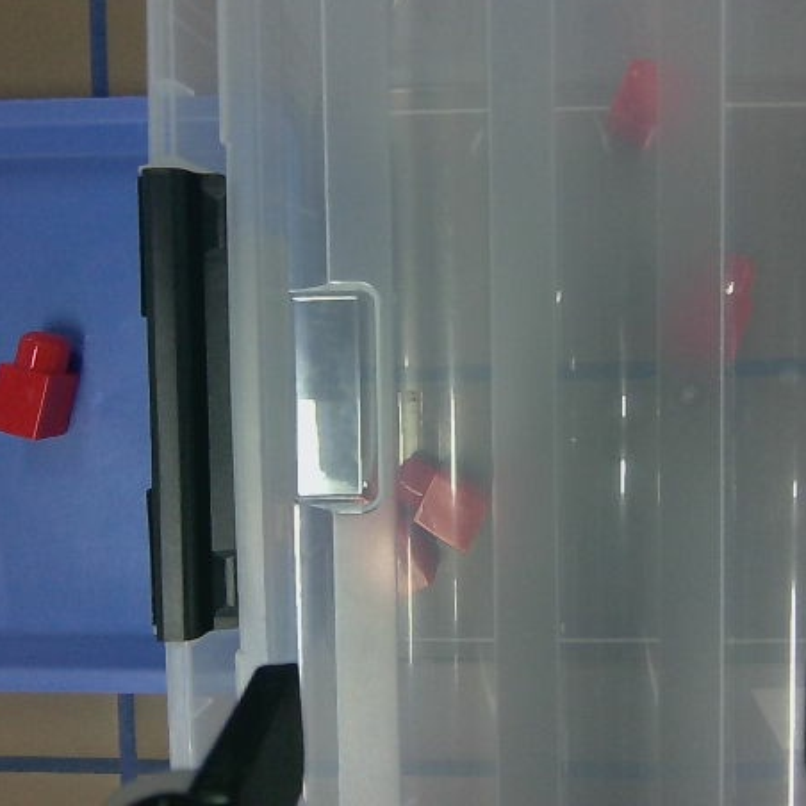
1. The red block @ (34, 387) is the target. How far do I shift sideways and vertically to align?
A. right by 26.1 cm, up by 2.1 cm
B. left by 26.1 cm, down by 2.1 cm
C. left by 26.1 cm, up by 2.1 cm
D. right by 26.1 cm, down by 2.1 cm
C
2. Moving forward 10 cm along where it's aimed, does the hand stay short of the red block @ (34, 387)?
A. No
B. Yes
B
